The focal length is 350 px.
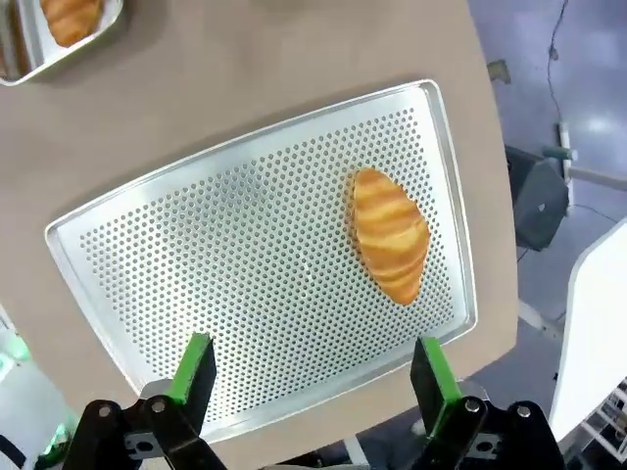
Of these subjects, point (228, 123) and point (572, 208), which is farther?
point (572, 208)

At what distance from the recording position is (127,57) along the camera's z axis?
0.822ft

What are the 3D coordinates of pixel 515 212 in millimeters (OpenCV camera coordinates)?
(623, -90, 974)

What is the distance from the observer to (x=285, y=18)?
273mm

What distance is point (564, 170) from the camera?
146.1 centimetres

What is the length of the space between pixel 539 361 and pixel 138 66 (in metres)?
2.48

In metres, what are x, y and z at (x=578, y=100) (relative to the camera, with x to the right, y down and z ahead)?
(1.429, -0.766, 1.426)

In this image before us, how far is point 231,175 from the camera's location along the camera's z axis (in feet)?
0.99

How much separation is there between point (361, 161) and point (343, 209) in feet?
0.16

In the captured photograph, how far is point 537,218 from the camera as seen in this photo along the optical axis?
1.01 meters

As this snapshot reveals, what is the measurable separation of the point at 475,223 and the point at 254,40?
307 mm

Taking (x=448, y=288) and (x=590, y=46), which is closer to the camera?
(x=448, y=288)

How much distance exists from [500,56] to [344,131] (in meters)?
1.42

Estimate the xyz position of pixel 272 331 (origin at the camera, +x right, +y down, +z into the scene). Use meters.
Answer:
(-0.043, 0.093, 0.358)

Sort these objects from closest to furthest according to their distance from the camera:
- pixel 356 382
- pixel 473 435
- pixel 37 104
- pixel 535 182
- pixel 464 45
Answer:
pixel 473 435 < pixel 37 104 < pixel 464 45 < pixel 356 382 < pixel 535 182

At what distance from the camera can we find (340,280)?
362mm

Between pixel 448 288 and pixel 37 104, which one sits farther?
pixel 448 288

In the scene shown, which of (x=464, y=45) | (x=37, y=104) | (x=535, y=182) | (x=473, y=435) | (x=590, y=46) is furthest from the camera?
(x=590, y=46)

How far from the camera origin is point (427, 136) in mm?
338

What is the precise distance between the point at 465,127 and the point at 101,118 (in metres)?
0.36

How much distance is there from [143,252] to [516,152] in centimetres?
114.6

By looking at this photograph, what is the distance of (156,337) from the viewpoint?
32.9 centimetres

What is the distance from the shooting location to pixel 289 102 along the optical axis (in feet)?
0.98
